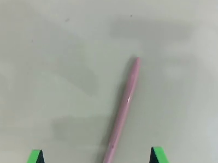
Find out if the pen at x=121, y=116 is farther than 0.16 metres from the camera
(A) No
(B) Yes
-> (B) Yes
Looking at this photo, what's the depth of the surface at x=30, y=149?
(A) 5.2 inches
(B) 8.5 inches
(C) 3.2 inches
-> (B) 8.5 inches
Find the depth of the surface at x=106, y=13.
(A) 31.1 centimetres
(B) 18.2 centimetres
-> (B) 18.2 centimetres
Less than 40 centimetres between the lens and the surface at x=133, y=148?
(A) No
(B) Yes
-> (B) Yes
